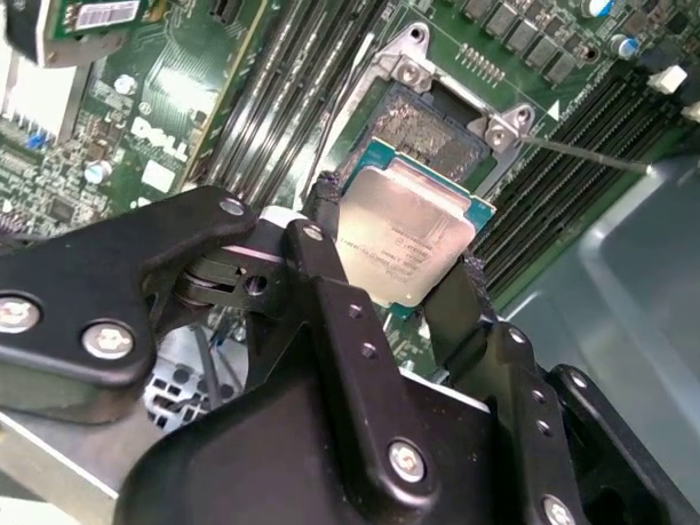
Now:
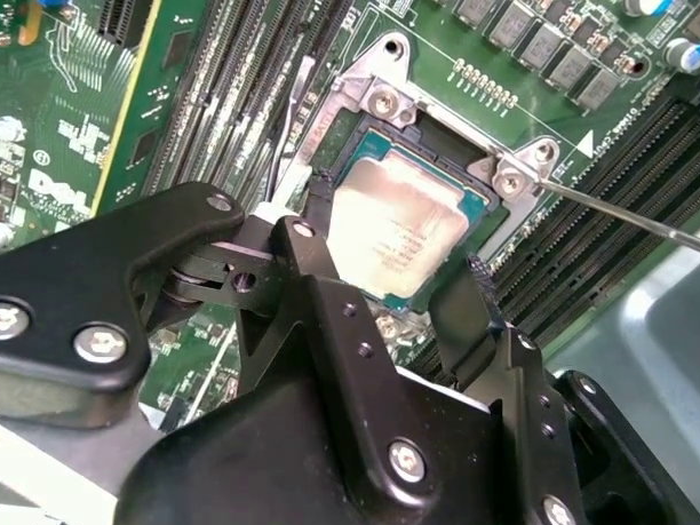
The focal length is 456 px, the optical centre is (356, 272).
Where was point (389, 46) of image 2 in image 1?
[414, 32]
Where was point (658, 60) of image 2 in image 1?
[604, 49]
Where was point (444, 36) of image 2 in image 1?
[454, 26]
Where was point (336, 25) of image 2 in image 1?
[378, 16]
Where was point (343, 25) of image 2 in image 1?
[382, 16]
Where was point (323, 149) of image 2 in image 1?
[361, 107]
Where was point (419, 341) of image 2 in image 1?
hidden
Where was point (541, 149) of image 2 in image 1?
[521, 113]
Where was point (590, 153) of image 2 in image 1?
[557, 117]
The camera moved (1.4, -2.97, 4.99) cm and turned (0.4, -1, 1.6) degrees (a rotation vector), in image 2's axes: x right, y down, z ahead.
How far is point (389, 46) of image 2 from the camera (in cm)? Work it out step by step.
In image 1: (414, 32)
Lens distortion: small
With the camera's turn undone = (414, 32) rotated by (-0.4, 1, -1.6) degrees = (415, 34)
Shift in x = 415 - 389 = 26 px
Pixels from centre = 415 - 356 = 59 px
Depth = (focal length · move right - pixels from centre · move ahead) / shift = (456 · 1.4 - 59 · 4.99) / 26 = (638.4 - 294.41) / 26 = 343.99 / 26 = 13.2 cm
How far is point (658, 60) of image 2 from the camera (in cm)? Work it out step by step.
In image 1: (604, 49)
Lens distortion: small
With the camera's turn undone = (604, 49) rotated by (-0.4, 1, -1.6) degrees = (607, 44)
Shift in x = 607 - 658 = -51 px
Pixels from centre = 607 - 356 = 251 px
Depth = (focal length · move right - pixels from centre · move ahead) / shift = (456 · 1.4 - 251 · 4.99) / (-51) = (638.4 - 1252.49) / (-51) = -614.09 / (-51) = 12.0 cm
